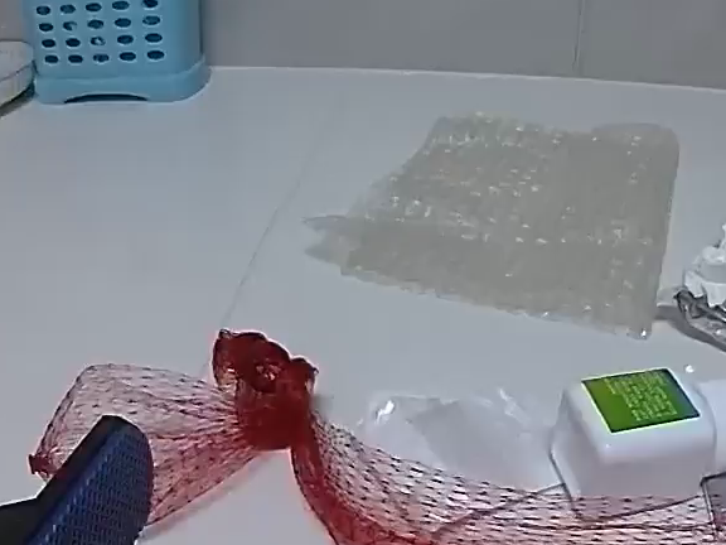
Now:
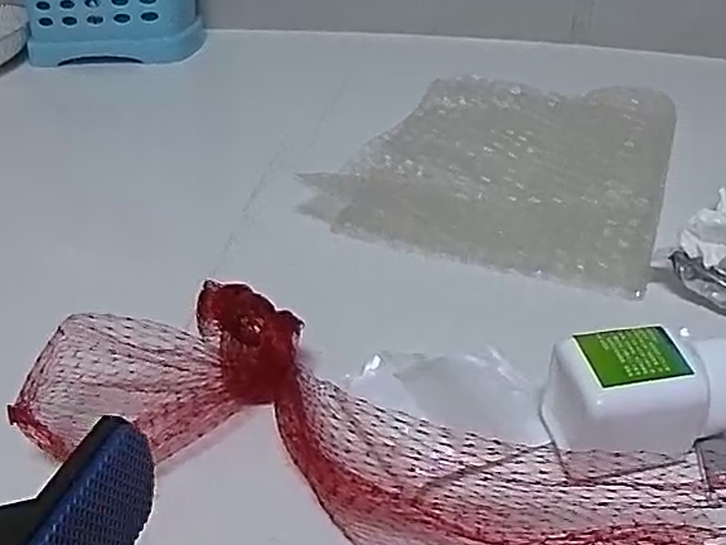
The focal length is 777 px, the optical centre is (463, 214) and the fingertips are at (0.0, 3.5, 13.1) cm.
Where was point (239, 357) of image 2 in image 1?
[255, 404]
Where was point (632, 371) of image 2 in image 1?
[639, 415]
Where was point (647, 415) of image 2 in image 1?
[655, 459]
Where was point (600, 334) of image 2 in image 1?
[608, 379]
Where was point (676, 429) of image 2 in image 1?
[683, 471]
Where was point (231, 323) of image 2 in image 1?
[247, 372]
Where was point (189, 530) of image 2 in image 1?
out of view
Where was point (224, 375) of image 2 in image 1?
[241, 422]
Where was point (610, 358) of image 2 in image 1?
[618, 403]
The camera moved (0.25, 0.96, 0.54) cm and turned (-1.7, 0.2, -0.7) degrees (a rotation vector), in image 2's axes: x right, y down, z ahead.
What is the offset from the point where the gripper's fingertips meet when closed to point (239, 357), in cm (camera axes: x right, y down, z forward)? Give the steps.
In image 1: (255, 404)
Lens distortion: too large to triangulate
Depth ≈ 28.2 cm
Right of the camera ≈ -8.5 cm
Down from the camera ≈ 5.4 cm
Offset = (right, down, depth) − fingertips = (-8.5, 5.4, 28.2) − (0.0, 3.5, 13.1) = (-8.5, 1.9, 15.1) cm
Between the fingers? no
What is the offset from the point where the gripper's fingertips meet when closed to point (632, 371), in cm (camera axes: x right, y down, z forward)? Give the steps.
In image 1: (639, 415)
Lens distortion: too large to triangulate
Depth ≈ 25.1 cm
Right of the camera ≈ 5.6 cm
Down from the camera ≈ 5.2 cm
Offset = (right, down, depth) − fingertips = (5.6, 5.2, 25.1) − (0.0, 3.5, 13.1) = (5.6, 1.7, 12.0) cm
Between the fingers? no
